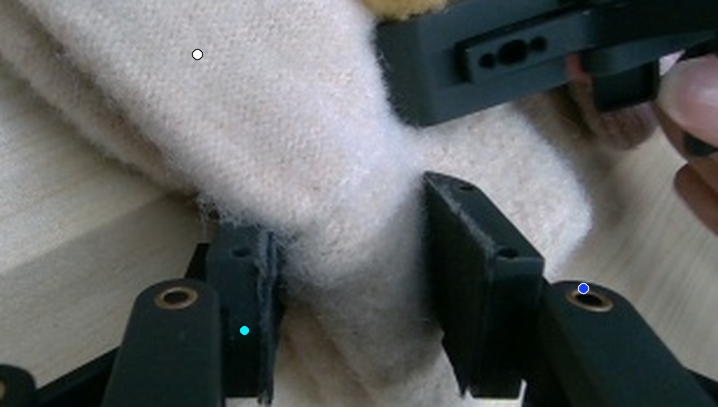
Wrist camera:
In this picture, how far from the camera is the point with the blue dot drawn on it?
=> ~76 mm.
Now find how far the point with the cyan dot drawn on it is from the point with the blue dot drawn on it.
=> ~48 mm.
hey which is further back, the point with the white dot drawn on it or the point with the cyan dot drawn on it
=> The point with the white dot drawn on it.
